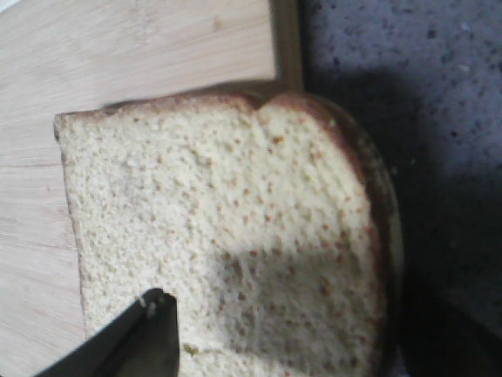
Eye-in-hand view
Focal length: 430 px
If I want the fingers aimed exactly at the bread at 227,201, how do I shift them without going forward? -> 18 mm left; 25 mm up
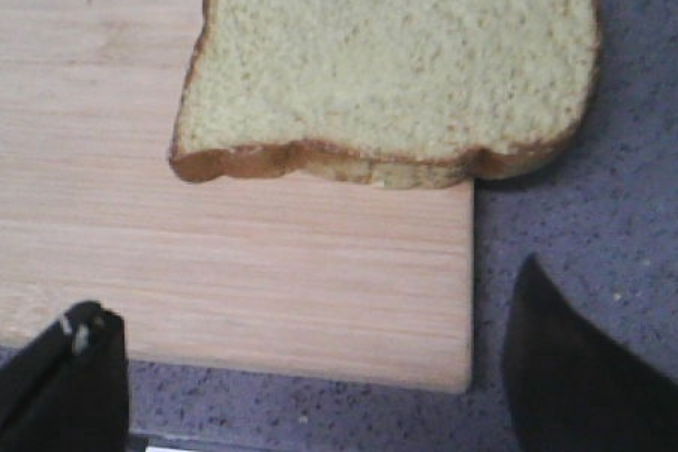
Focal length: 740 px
If I want the fingers aimed exactly at the bread at 384,50, how do I shift them without going forward? -> 27 mm right; 12 mm up
